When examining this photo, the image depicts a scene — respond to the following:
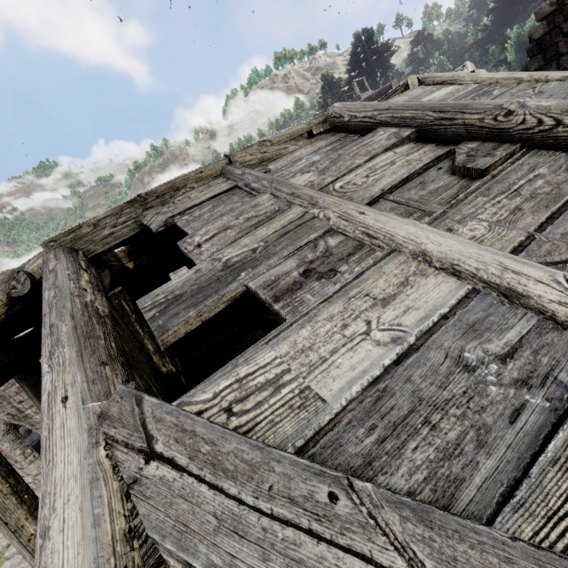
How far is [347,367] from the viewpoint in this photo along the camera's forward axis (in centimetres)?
154

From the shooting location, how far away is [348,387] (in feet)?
4.77

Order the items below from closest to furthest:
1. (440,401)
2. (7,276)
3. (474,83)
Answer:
(440,401), (7,276), (474,83)

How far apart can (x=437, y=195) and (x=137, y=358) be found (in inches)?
135

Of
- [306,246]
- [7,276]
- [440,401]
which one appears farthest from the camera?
[7,276]

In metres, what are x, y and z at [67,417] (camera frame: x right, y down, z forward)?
(-1.22, 0.75, 1.60)

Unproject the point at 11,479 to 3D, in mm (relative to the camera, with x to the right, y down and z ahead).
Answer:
(-3444, 2470, 3584)

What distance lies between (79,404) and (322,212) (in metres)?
2.32

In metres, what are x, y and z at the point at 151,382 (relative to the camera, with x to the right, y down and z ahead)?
(-1.40, 1.04, 3.00)

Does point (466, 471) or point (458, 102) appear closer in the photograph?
point (466, 471)

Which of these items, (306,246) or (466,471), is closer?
(466,471)

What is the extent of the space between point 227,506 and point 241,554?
5.9 inches

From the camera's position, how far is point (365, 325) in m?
1.71

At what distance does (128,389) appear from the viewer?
154cm

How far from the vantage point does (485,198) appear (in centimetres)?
237

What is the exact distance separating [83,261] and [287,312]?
2.79 m

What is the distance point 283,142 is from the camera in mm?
4496

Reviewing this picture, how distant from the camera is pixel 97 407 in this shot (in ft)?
5.41

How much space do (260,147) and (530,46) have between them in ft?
37.9

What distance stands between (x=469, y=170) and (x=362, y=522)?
299cm

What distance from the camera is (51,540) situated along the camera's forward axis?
1178 mm

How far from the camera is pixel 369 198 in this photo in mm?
2768
